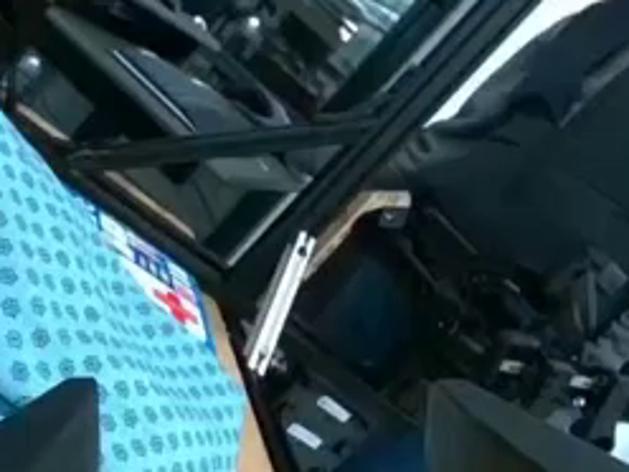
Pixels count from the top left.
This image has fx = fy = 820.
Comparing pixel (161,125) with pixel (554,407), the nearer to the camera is pixel (161,125).
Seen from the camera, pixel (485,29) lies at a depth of 78 cm.
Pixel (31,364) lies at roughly 33 cm from the camera.
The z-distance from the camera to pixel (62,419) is 9 cm.
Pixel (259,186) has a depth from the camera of 80 cm.
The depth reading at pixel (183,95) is 80 cm.
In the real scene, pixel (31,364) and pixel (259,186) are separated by 49 cm, point to point.
